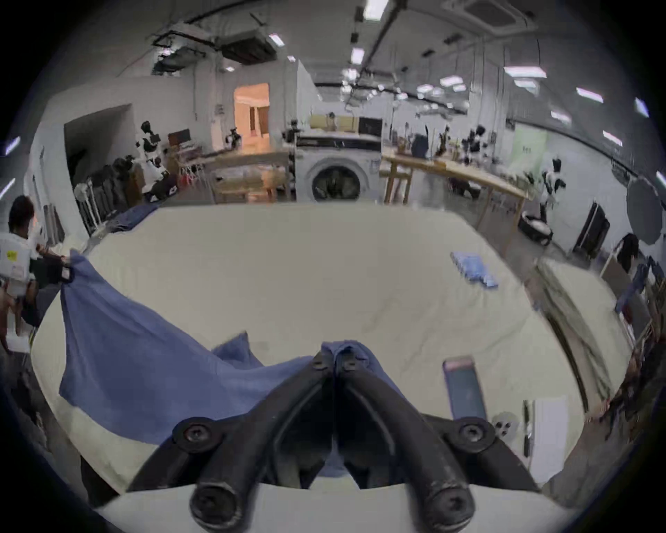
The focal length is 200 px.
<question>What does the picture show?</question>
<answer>A black gripper holds blue fabric over a cream-covered table in a large room with a front-loading washing machine and other tables in the background.</answer>
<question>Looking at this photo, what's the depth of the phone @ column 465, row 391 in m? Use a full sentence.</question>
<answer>From the viewpoint of this photo, the phone @ column 465, row 391 is 0.272 meters away.</answer>
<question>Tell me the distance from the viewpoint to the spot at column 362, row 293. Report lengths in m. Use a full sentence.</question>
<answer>The spot at column 362, row 293 is at a depth of 0.468 meters.</answer>
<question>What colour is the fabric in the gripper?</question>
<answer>Blue</answer>
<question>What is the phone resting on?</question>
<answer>The phone is on the table covered with a cream cloth.</answer>
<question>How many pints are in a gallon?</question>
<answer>Eight pints</answer>
